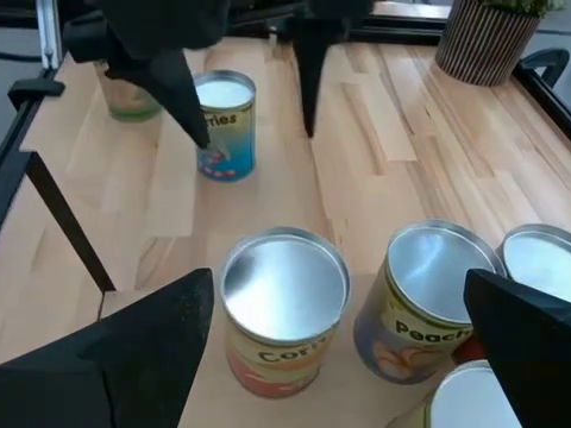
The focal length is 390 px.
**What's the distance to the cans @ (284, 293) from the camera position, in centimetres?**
19.8

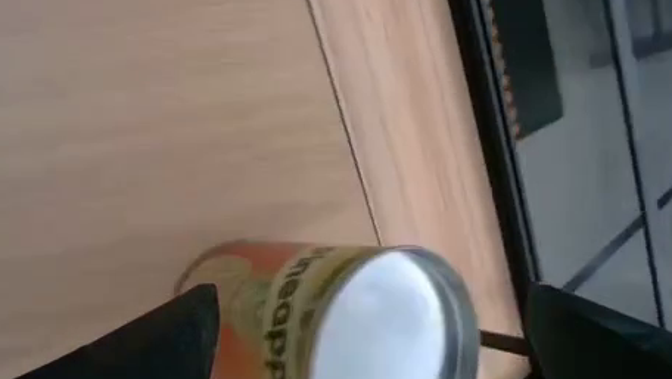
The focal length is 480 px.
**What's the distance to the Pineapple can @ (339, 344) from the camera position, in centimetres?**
11.9

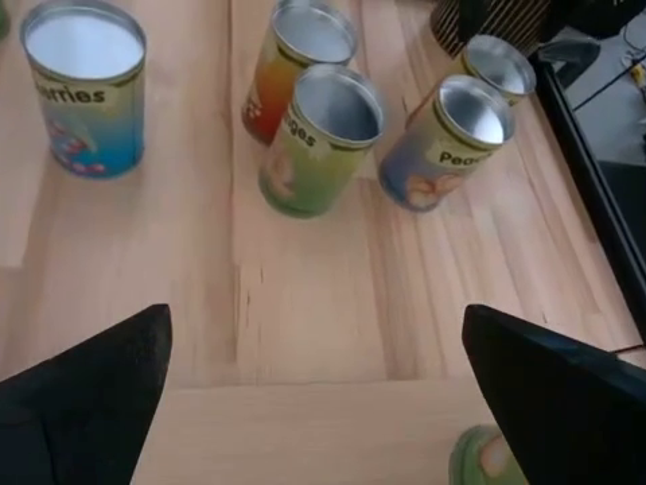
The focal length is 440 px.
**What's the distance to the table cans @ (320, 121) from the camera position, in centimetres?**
27.9

